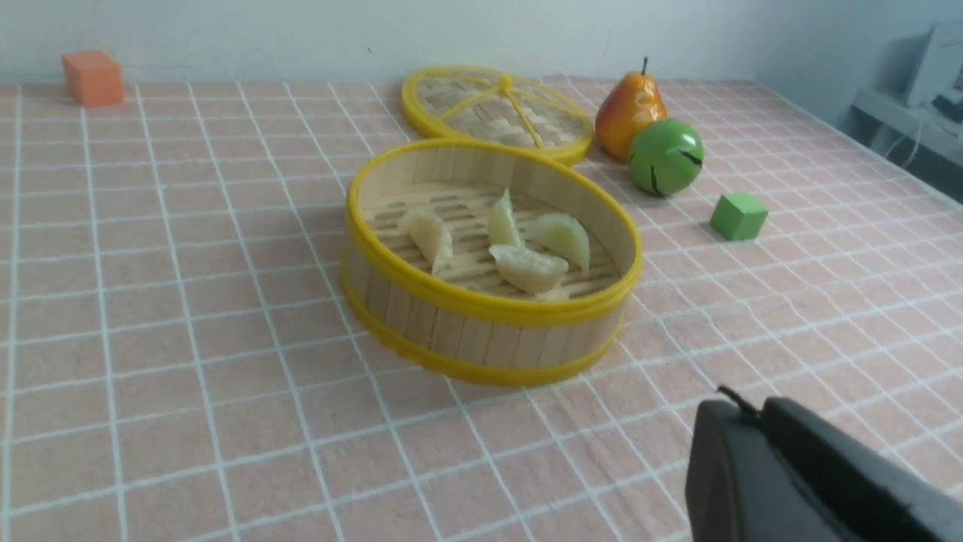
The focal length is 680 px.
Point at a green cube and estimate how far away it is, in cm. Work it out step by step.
Location: (740, 213)
Endpoints: (727, 239), (749, 194)
Size in pixels = sqrt((749 - 727)^2 + (239 - 194)^2) = 50 px
Physical size: about 5.2 cm
Distance = focal length * physical size / size in pixels = 680 * 5.2 / 50 = 70.7 cm
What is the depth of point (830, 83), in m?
1.16
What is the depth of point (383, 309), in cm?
44.0
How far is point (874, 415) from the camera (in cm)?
50.6
